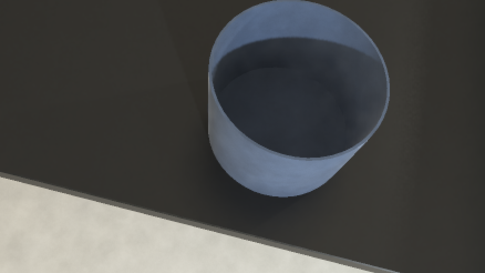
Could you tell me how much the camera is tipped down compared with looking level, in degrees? 65
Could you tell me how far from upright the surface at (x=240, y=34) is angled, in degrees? 3
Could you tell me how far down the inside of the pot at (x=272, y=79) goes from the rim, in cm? 16.9
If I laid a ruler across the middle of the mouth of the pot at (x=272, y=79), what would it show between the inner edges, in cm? 24.2
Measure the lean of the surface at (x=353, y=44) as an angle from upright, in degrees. 3
